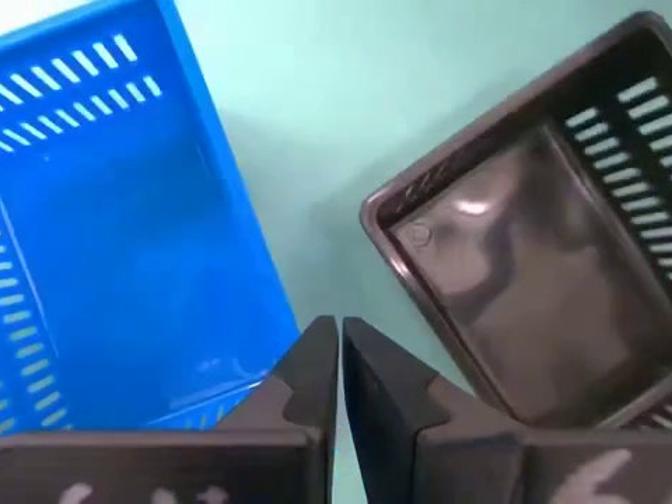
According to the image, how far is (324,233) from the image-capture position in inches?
7.46

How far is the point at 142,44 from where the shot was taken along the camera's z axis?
13.8 centimetres

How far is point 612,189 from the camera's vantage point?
19.4 centimetres

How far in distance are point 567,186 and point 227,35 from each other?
155mm

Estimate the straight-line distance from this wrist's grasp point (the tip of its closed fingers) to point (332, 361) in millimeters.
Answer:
30

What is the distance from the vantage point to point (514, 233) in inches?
7.75

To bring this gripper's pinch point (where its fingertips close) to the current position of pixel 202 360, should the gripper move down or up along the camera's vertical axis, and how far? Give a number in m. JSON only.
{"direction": "down", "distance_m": 0.025}

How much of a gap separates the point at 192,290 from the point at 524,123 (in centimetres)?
14.5

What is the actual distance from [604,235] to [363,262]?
4.04 inches

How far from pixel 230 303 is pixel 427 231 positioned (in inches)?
3.43

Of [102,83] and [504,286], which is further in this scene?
[504,286]

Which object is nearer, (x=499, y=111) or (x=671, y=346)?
(x=499, y=111)

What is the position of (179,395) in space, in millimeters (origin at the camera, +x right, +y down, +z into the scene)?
(-65, 60, 183)

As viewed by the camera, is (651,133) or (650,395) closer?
(651,133)

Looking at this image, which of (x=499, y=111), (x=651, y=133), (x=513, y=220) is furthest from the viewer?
(x=513, y=220)

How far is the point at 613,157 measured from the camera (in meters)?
0.185

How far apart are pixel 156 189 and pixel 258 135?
4.8 centimetres

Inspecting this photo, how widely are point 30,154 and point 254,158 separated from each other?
0.091 m

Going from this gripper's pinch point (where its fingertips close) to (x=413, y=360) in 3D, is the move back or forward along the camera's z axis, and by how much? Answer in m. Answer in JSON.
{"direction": "back", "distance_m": 0.028}

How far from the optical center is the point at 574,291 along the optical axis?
0.656 feet

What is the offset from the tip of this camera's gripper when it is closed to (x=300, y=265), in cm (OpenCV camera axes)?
(-1.6, -1.4, 7.9)

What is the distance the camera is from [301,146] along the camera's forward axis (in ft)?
0.616

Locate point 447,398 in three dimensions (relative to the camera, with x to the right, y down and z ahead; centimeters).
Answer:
(1.6, 2.2, 6.8)

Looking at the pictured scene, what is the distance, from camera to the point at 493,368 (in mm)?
198

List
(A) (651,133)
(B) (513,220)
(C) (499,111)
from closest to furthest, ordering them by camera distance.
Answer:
(C) (499,111), (A) (651,133), (B) (513,220)

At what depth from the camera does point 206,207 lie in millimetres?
182

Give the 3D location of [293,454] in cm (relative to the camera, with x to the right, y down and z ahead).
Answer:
(-0.3, 1.6, 3.5)
